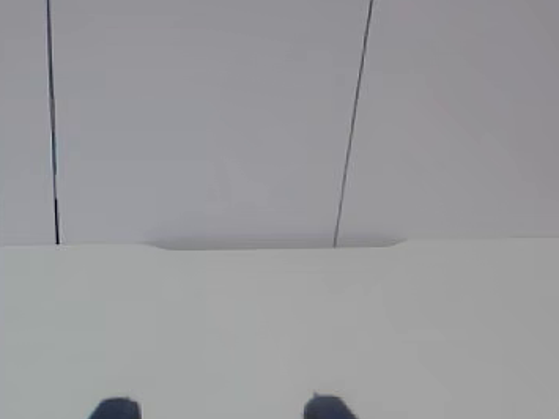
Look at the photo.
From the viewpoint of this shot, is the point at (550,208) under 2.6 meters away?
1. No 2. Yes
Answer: 2. Yes
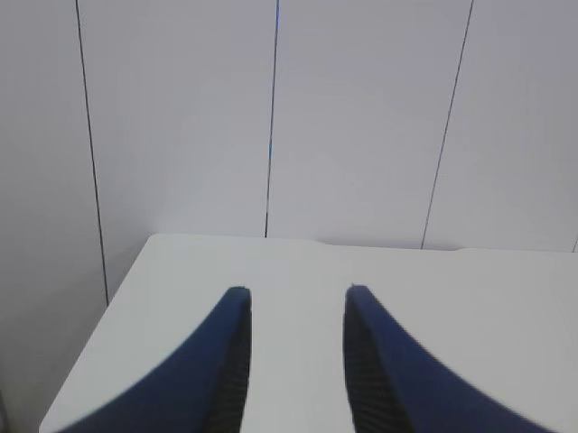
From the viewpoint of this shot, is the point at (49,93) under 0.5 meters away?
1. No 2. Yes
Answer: 1. No
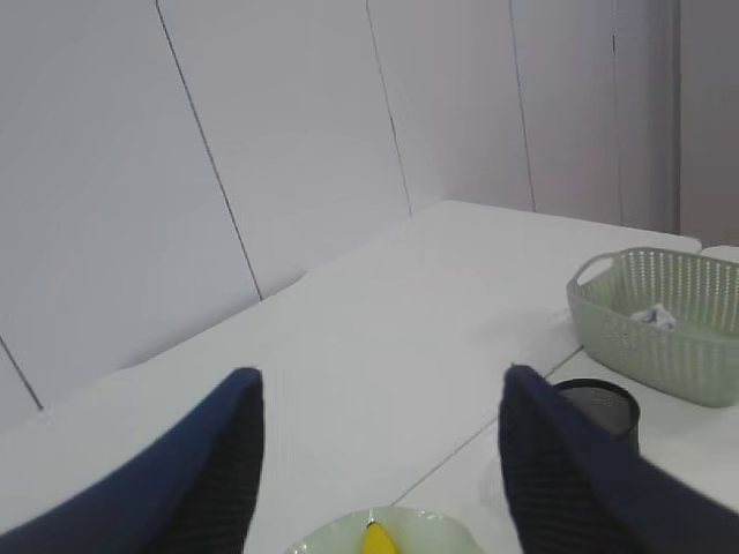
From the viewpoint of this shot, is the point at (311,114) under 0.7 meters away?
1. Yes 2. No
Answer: 2. No
